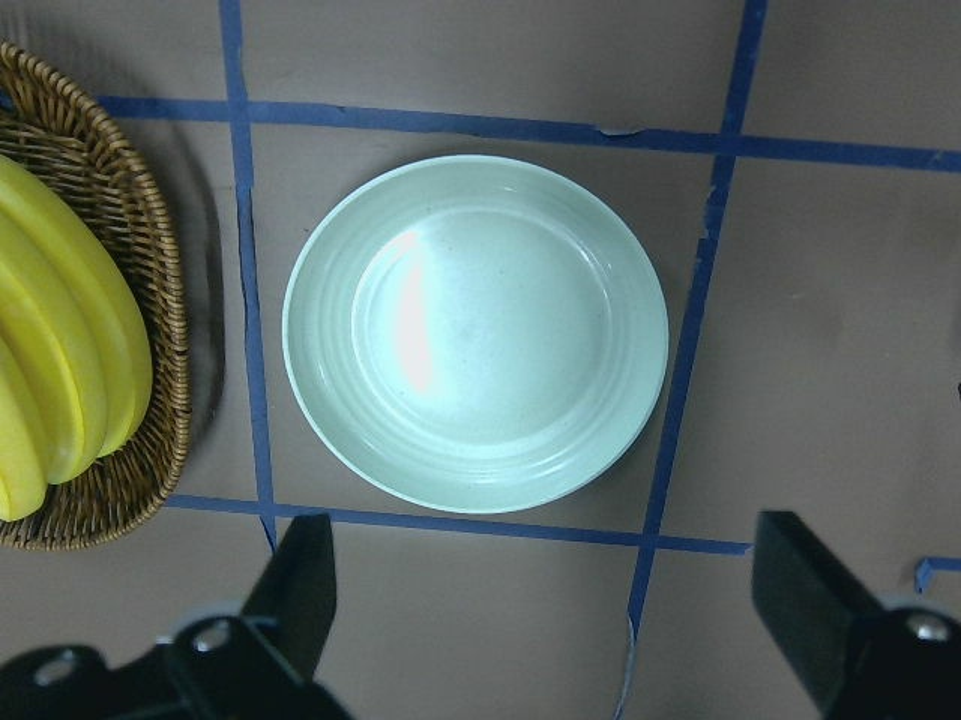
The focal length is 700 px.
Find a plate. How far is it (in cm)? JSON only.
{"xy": [476, 335], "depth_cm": 37.6}
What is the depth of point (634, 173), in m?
0.344
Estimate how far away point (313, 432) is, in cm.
41.2
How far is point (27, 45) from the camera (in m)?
0.334
